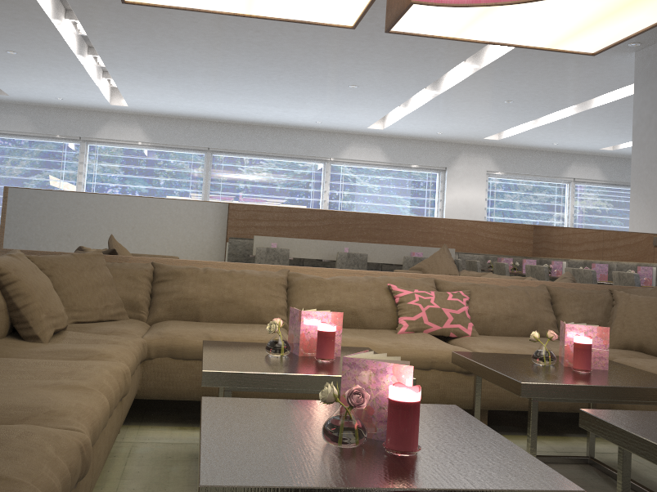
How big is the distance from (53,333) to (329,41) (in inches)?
152

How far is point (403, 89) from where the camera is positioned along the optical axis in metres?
7.49

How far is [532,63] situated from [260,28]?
93.3 inches

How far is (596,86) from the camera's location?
6.85 metres

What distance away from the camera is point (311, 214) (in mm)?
3983

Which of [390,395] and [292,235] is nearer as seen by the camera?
[390,395]

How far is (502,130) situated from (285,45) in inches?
173

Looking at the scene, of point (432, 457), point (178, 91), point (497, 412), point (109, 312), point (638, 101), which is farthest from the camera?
point (178, 91)

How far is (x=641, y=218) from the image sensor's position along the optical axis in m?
5.51

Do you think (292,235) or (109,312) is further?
(292,235)

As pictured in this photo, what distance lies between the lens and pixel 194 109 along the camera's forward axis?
944 cm

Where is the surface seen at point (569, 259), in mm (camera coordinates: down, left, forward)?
(76, -1398, 4240)

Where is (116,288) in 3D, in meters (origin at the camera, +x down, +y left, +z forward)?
(0.20, 1.00, 3.44)

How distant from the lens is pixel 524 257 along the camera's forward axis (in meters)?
4.19

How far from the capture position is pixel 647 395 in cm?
241

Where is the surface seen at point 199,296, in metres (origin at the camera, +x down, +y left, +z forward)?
(0.24, 0.63, 3.53)

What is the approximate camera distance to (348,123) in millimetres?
9713

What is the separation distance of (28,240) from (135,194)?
6.66 metres

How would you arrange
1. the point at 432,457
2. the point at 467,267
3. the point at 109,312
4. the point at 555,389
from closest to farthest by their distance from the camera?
the point at 432,457
the point at 555,389
the point at 109,312
the point at 467,267

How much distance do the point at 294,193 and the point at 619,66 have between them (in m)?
5.47

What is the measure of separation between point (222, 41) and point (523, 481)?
538cm

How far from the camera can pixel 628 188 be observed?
11.5m

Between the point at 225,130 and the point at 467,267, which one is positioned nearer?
the point at 467,267
